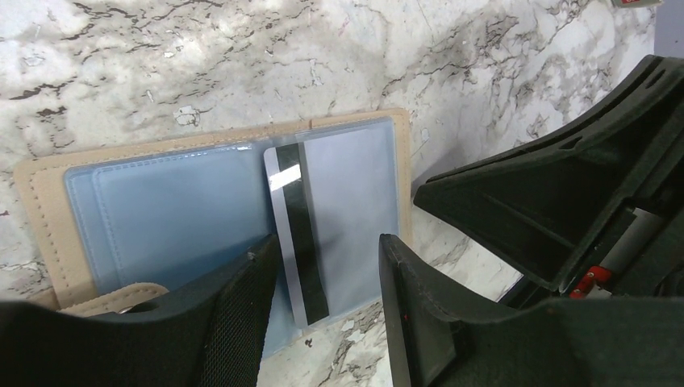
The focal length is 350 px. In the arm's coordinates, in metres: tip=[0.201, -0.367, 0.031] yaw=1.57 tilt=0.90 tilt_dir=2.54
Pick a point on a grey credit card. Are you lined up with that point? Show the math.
Grey credit card: pixel (306, 242)
Going straight down, the gripper lands at: (310, 233)
Gap right in the picture ≈ -0.001 m
Gap up in the picture ≈ -0.004 m
Picture right, in the arm's axes = (cos(yaw), sin(yaw)) = (cos(1.57), sin(1.57)) = (0.001, 1.000)
Picture up, in the arm's axes = (-sin(yaw), cos(yaw)) = (-1.000, 0.001)
Move = gap right · picture right + gap up · picture up = -0.001 · (0.001, 1.000) + (-0.004) · (-1.000, 0.001) = (0.004, -0.001) m
Goal = tip + move = (0.201, -0.367) + (0.004, -0.001) = (0.205, -0.368) m
Distance to move = √(0.004² + (-0.001)²) = 0.004 m
Lined up (within 0.02 m)? 0.004 < 0.02, so yes
